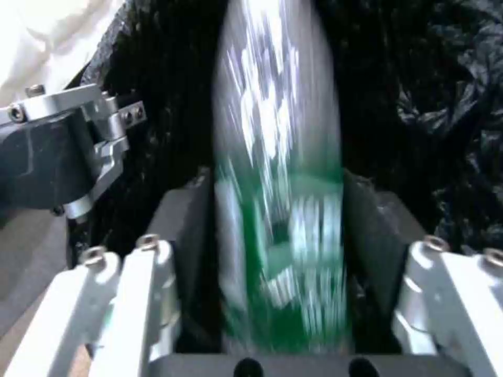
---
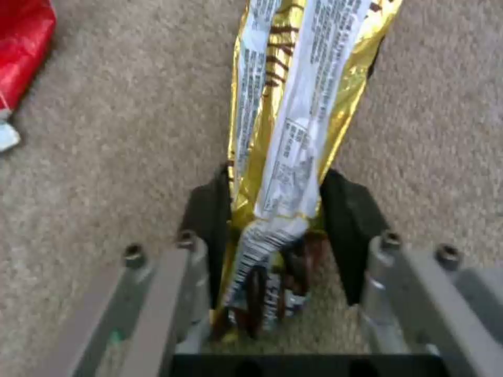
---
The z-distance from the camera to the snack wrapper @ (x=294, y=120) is 96 millimetres.
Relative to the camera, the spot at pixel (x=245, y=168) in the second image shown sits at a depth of 105 millimetres.
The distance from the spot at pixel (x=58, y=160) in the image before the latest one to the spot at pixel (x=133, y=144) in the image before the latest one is 57 millimetres.
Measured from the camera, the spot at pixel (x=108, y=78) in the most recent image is 139 millimetres away.
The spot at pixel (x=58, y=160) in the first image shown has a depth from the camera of 114 millimetres.
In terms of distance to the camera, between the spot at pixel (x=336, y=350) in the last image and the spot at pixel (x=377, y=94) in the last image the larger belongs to the spot at pixel (x=377, y=94) in the last image.
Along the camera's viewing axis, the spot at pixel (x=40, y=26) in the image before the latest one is 380 millimetres out.
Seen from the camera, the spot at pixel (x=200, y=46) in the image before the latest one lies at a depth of 193 millimetres.
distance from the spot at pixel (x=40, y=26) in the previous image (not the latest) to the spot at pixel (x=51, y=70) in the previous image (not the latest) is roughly 49 millimetres
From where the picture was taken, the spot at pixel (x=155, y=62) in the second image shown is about 140 millimetres away.
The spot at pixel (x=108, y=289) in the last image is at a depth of 71 millimetres.
